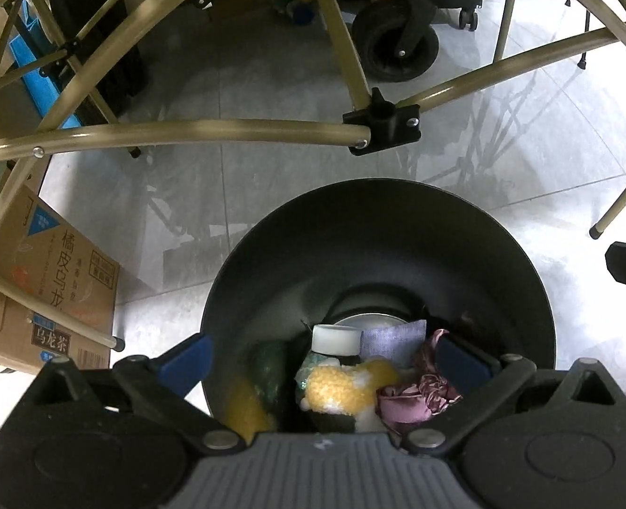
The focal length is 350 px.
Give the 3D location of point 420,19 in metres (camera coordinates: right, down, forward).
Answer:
(0.198, -0.440, 0.530)

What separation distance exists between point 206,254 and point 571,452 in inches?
22.13

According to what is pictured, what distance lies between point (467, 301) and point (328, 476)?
0.268 metres

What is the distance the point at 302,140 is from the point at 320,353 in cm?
28.7

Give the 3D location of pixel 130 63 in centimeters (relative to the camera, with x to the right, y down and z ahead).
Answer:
(-43.7, -44.7, 66.2)

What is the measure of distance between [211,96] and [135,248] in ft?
1.321

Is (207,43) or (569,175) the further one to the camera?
(207,43)

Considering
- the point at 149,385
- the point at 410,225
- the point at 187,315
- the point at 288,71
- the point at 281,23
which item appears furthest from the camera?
the point at 281,23

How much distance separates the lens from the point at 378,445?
5.8cm

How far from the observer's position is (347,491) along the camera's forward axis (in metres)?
0.047

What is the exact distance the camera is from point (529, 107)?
0.614 m

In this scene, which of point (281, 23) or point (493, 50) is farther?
point (281, 23)

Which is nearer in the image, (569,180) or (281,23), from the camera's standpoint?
(569,180)

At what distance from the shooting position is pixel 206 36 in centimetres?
89.9

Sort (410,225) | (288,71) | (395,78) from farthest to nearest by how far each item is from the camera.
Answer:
(288,71) > (395,78) > (410,225)

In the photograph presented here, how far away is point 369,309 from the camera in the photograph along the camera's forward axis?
460 millimetres

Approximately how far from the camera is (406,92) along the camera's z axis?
2.172 feet

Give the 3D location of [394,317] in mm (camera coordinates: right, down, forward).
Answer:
(108, 84, 454)

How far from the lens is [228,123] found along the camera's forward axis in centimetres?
18.2

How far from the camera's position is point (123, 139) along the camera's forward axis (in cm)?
16.6

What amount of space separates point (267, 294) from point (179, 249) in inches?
13.59

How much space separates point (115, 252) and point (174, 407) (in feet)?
2.045

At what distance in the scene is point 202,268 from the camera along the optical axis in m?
0.548
